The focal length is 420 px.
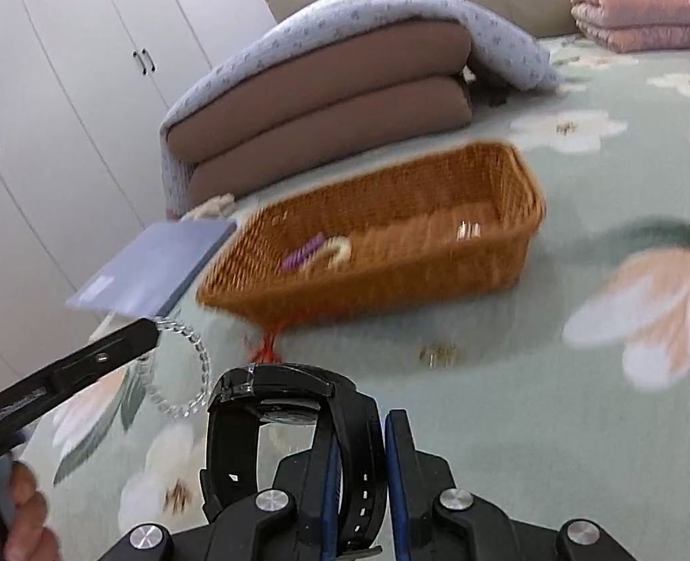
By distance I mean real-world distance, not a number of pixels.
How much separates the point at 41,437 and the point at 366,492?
1.756 ft

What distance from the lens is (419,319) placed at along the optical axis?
1.009 ft

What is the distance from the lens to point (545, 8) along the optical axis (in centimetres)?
124.6

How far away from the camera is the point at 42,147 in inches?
43.45

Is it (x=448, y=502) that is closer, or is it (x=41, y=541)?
(x=448, y=502)

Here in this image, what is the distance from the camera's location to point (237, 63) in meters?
0.705

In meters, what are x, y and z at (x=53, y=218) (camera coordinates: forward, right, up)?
(1.137, -0.987, 0.229)

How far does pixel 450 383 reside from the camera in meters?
0.246

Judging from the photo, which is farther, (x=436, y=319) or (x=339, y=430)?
(x=436, y=319)

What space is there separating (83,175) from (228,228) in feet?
3.341

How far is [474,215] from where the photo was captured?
38.0 centimetres

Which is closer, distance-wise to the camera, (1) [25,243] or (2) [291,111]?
(2) [291,111]

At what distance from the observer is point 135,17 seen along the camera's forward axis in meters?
1.505

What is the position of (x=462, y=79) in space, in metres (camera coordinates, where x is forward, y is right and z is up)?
(0.740, 0.230, 0.411)

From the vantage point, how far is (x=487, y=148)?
1.241 feet

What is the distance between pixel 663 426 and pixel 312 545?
19.3 centimetres

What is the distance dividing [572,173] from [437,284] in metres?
0.243

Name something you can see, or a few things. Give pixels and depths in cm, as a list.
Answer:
- black watch (283, 406): 12.8 cm
